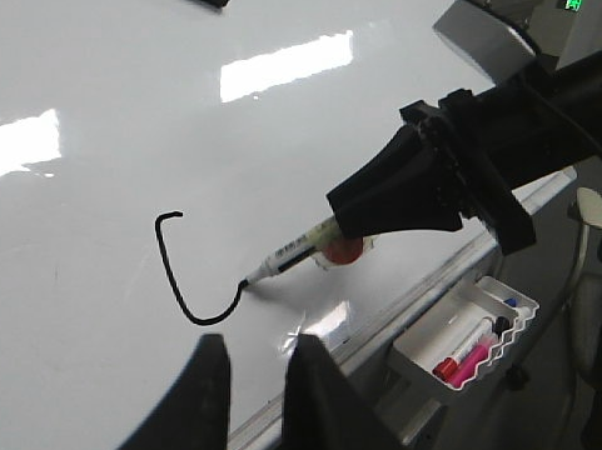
What's the depth to the point at 362,48?
62.9cm
Camera distance of the point at 173,285?
37.2cm
What's the distance from my viewpoint to the point at 359,240?
39.8cm
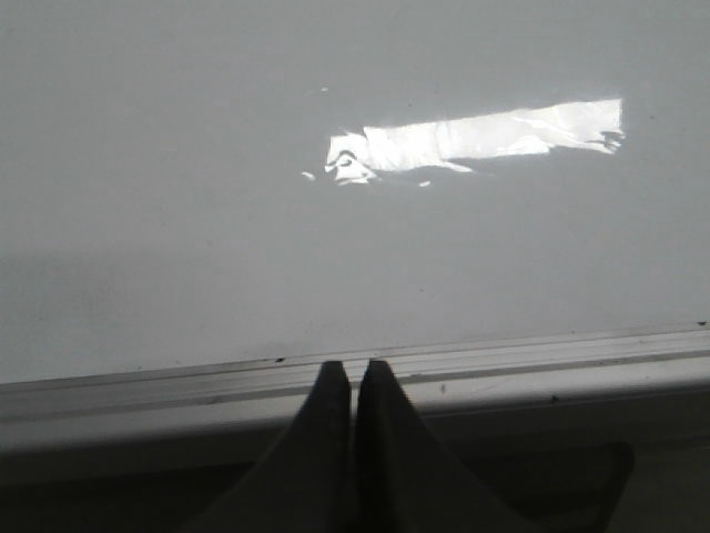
What's the depth to the point at 651,77?
20.5cm
Camera distance of the point at 162,245?
17.7cm
What's the distance from my viewpoint to the point at 70,33?
19.5cm
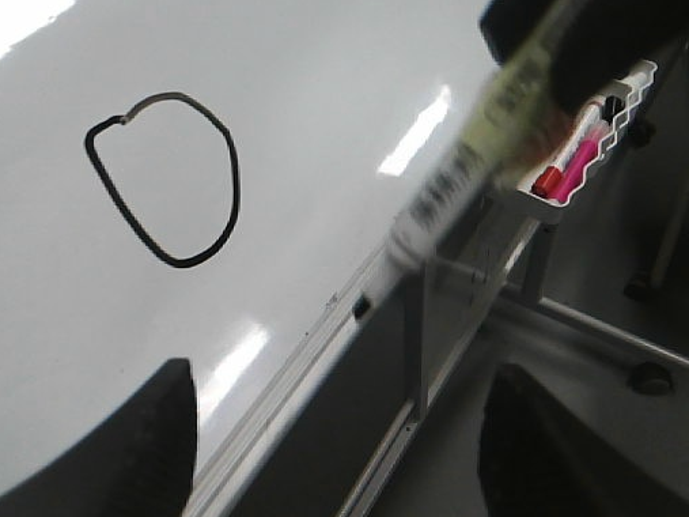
What's the depth to the point at 220,252?
30.9cm
Camera distance of the point at 549,286?
143.0cm
What's the distance from my viewpoint to the point at 557,4?
15.3cm
